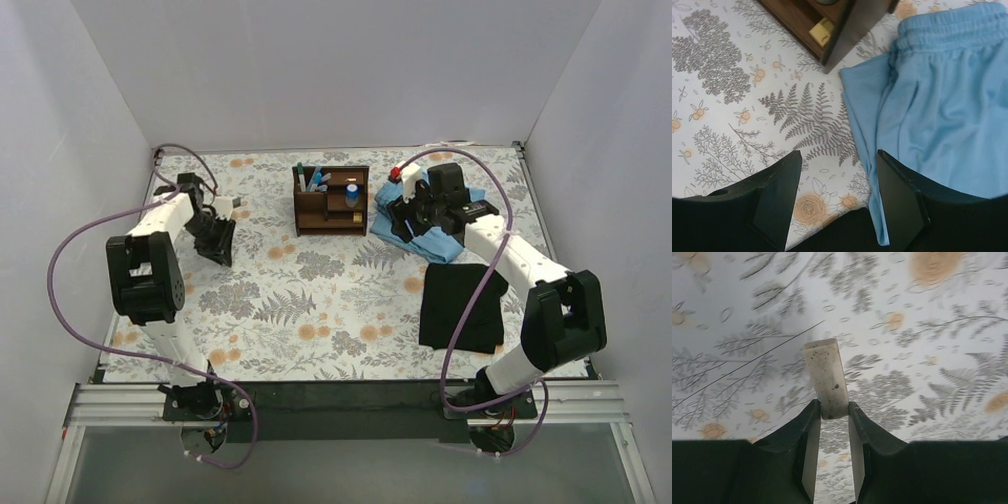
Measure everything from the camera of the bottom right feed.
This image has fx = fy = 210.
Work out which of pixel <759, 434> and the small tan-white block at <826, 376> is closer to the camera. The small tan-white block at <826, 376> is nearer.
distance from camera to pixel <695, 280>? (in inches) It's about 4.7in away.
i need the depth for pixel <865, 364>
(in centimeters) 18.6cm, roughly.
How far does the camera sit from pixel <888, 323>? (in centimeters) Its depth is about 16.7cm.
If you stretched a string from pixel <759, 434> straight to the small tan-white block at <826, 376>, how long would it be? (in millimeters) Somewhere around 120mm.
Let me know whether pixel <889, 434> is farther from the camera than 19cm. No
